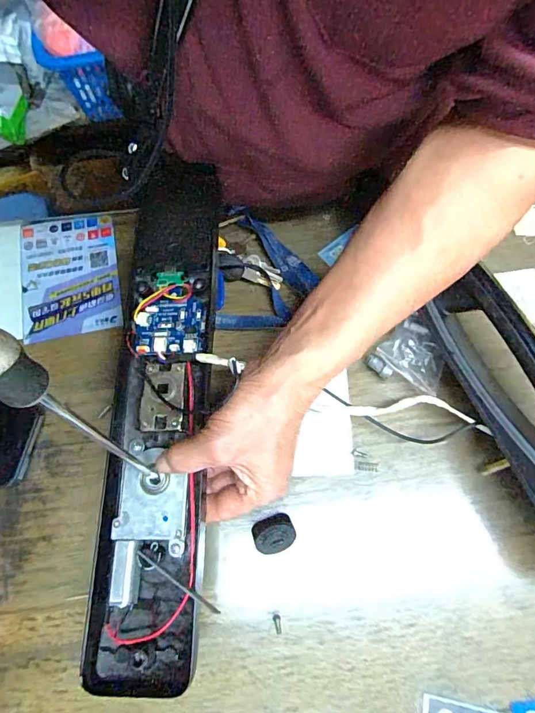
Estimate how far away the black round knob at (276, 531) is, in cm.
34.4
